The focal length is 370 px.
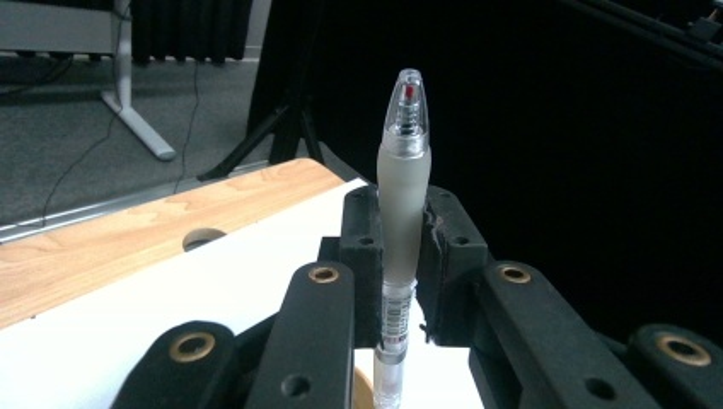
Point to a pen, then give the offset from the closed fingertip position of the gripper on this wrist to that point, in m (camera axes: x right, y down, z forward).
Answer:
(403,171), offset (0.000, -0.015, -0.027)

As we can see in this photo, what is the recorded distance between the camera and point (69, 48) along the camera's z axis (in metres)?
1.352

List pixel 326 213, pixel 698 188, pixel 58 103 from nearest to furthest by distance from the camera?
1. pixel 326 213
2. pixel 698 188
3. pixel 58 103

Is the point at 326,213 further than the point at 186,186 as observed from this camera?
No

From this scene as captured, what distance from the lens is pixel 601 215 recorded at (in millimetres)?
945

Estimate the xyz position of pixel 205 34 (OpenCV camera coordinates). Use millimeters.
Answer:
(-930, -1015, 2195)

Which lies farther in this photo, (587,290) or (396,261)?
(587,290)

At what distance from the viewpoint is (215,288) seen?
12.84 inches

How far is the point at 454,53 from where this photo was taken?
1048 mm

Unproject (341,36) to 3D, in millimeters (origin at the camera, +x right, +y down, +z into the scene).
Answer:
(-67, -578, 1267)

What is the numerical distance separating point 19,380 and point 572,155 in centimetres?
106.6

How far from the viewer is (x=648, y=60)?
32.10 inches

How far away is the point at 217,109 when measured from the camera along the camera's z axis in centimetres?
192.4

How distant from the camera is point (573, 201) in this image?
97.2 centimetres

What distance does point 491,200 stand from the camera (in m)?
1.094

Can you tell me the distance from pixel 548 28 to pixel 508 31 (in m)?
0.093

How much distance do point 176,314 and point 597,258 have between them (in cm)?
103.2

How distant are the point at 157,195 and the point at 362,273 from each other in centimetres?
141.0
